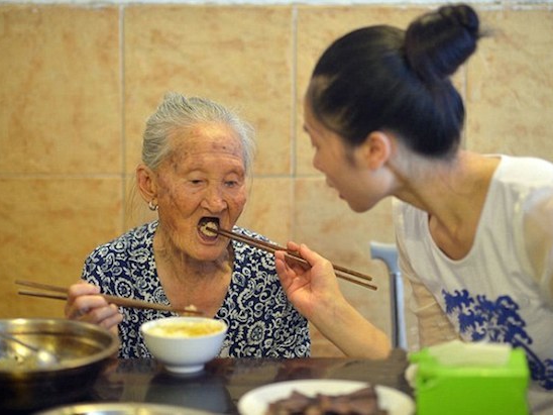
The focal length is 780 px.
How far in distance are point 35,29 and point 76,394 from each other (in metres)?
1.65

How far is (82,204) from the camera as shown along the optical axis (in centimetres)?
270

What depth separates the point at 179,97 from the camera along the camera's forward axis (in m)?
2.14

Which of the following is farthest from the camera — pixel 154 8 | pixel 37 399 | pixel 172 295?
pixel 154 8

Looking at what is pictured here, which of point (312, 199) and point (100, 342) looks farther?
point (312, 199)

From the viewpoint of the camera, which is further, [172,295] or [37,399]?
[172,295]

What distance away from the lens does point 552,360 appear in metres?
1.56

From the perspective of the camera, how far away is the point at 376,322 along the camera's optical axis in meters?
2.76

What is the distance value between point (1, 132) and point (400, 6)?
55.8 inches

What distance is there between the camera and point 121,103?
8.71 ft

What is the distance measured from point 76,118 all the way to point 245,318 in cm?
104

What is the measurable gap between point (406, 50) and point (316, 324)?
72 centimetres

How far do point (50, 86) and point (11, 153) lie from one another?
10.5 inches

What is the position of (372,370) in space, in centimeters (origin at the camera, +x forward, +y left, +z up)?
(157, -19, -33)

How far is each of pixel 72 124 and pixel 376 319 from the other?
4.11 ft

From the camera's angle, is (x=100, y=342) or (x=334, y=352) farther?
(x=334, y=352)

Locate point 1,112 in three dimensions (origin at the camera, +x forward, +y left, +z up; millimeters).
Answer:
(2669, 936, 323)

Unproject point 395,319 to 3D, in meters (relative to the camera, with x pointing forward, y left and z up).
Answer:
(2.46, -0.37, -0.35)

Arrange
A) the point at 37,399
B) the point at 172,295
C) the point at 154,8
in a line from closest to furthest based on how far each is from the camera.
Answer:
the point at 37,399, the point at 172,295, the point at 154,8

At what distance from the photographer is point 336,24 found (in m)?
2.63

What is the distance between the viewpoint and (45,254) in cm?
272

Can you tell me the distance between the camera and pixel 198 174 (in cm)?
202

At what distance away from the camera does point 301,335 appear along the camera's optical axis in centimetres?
207
